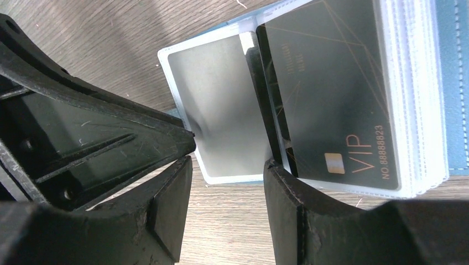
which way to nudge the arm for the dark card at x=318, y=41, left or right
Answer: right
would 0.9 in of forward travel leave the gripper short of the dark card
Answer: No
